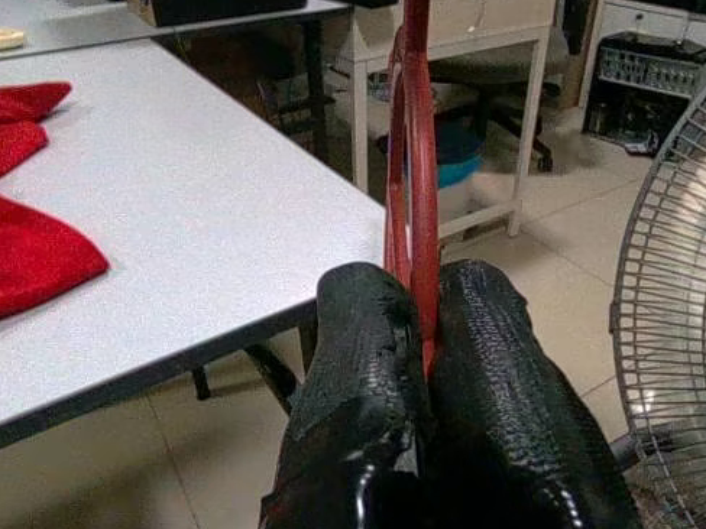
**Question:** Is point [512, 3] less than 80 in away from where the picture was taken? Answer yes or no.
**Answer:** Yes

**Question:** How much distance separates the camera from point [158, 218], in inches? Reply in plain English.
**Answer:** Seen from the camera, point [158, 218] lies at a depth of 17.6 in.

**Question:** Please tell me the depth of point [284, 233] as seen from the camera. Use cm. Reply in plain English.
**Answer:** Point [284, 233] is at a depth of 42.6 cm.

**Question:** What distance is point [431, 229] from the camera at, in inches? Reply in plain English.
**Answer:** Seen from the camera, point [431, 229] lies at a depth of 3.4 in.

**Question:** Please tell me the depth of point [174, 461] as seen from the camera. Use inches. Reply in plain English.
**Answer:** From the lens, point [174, 461] is about 42.9 in away.

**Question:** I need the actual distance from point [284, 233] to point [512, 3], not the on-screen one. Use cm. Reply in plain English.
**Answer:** The segment joining point [284, 233] and point [512, 3] has a length of 103.9 cm.

